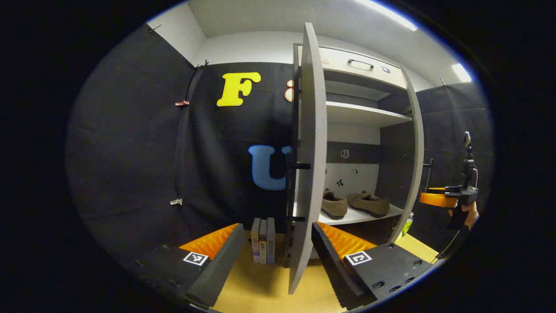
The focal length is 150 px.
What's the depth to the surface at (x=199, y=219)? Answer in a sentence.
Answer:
From where the picture was taken, the surface at (x=199, y=219) is about 84 centimeters away.
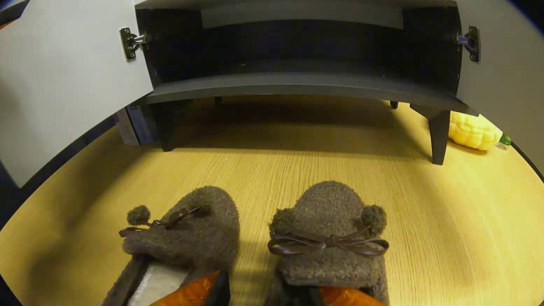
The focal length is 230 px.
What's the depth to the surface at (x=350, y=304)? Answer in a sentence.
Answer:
From where the picture was taken, the surface at (x=350, y=304) is about 8 centimeters away.
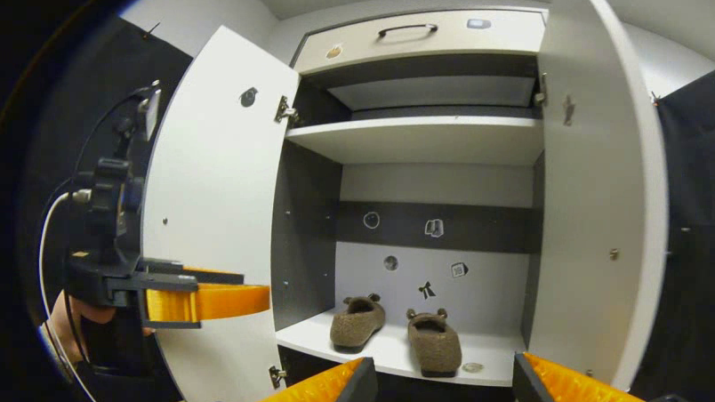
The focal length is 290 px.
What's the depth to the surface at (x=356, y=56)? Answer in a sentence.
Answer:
From where the picture was taken, the surface at (x=356, y=56) is about 53 centimeters away.
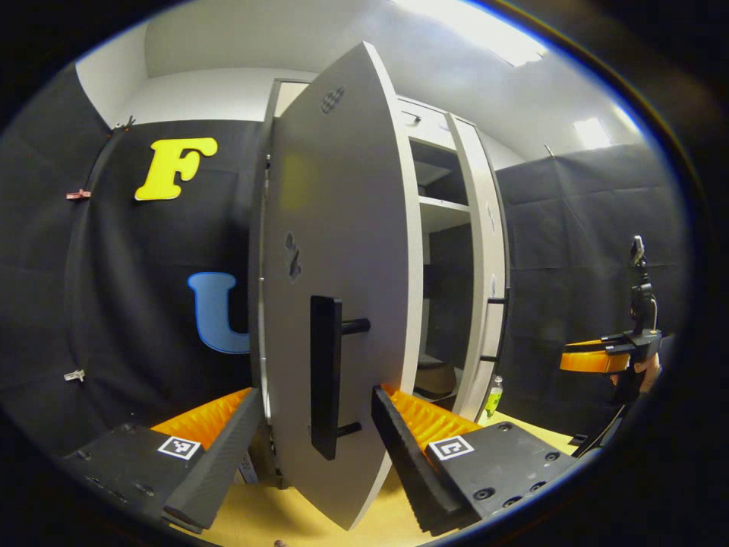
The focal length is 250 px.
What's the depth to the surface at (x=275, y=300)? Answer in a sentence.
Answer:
From where the picture was taken, the surface at (x=275, y=300) is about 32 centimeters away.
